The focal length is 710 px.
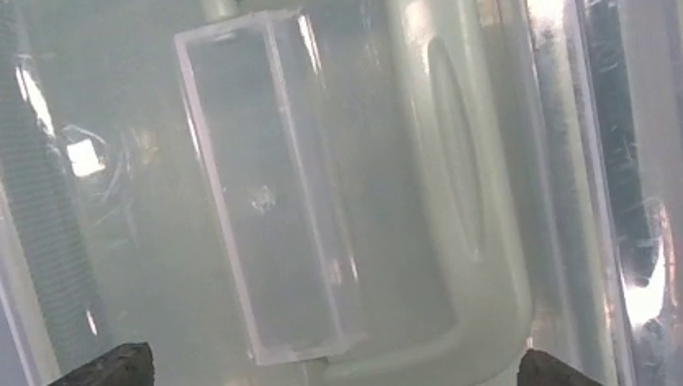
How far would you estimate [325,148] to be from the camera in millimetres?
173

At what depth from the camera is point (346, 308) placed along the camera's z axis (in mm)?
172

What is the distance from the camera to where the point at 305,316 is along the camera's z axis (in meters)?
0.17

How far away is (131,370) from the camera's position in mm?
133

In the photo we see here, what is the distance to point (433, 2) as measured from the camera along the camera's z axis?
16.5cm

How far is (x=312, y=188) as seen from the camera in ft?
0.56
